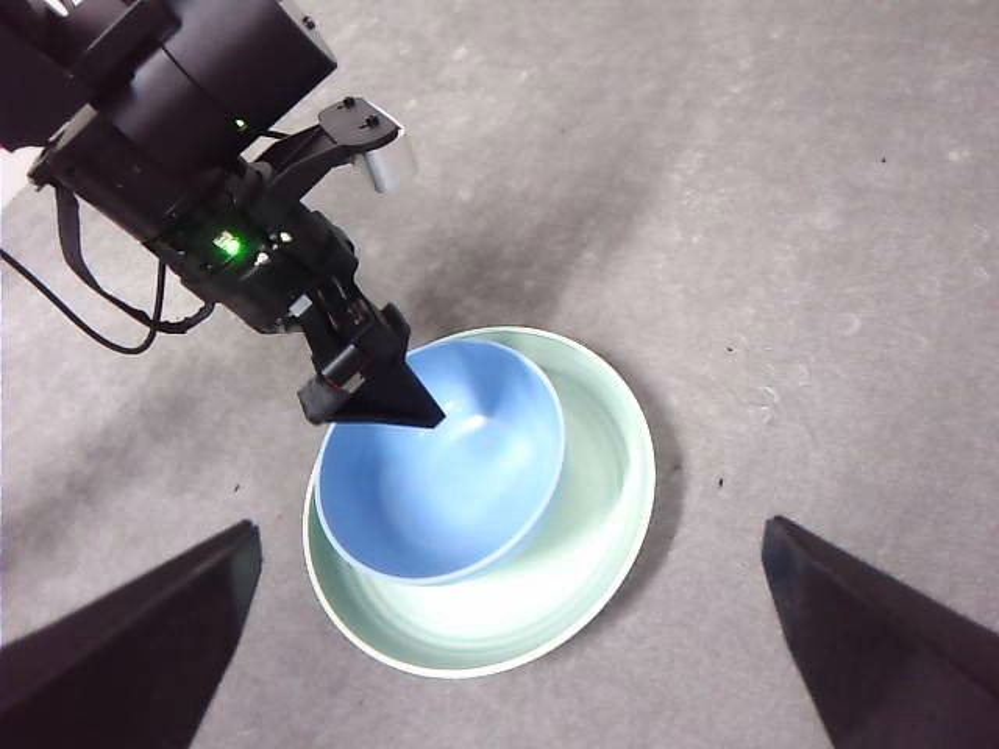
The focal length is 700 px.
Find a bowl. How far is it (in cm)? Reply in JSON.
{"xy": [422, 506], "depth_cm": 40.0}
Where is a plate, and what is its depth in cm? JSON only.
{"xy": [490, 623], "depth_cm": 36.2}
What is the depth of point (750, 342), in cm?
40.4
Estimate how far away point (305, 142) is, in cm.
29.1
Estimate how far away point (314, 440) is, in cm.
45.7
